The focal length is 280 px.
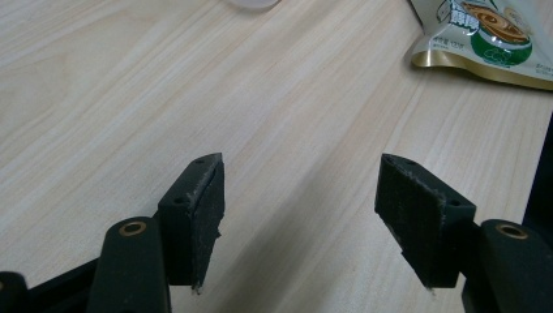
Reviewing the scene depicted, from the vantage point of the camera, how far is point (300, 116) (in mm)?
159

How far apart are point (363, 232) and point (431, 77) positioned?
4.64 inches

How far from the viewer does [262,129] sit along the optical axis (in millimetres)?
152

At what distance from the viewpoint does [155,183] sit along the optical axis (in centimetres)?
13.3

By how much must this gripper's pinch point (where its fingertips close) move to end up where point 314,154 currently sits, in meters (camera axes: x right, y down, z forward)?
(0.011, -0.007, 0.038)

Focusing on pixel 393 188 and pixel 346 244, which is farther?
pixel 346 244

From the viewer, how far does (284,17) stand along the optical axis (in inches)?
7.37

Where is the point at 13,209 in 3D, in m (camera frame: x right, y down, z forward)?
(-0.112, 0.023, 0.120)

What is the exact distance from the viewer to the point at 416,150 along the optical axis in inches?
6.34

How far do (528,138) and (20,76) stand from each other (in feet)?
0.964

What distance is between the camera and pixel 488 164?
0.539 ft

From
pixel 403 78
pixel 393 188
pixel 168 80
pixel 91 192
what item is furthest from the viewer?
pixel 403 78

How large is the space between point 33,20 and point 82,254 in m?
0.136

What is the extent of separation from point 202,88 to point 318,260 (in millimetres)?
108

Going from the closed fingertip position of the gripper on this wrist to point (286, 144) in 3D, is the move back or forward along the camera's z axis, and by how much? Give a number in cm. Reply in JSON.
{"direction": "forward", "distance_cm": 3.8}

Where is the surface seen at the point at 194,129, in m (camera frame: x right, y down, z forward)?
(-0.042, -0.014, 0.146)

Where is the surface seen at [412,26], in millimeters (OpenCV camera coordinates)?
(99, -93, 203)

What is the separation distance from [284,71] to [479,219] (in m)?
0.135

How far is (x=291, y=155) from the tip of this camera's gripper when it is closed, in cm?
3.7

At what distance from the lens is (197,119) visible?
0.488ft

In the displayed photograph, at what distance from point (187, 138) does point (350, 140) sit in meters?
0.088

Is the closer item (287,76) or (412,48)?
(287,76)

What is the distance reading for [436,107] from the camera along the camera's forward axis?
0.176 metres

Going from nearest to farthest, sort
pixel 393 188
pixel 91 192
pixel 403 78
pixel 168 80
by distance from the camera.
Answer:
pixel 393 188 < pixel 91 192 < pixel 168 80 < pixel 403 78

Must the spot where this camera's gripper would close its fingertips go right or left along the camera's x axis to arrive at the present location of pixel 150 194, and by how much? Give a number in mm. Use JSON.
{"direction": "left", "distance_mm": 68}

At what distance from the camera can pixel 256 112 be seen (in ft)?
0.511
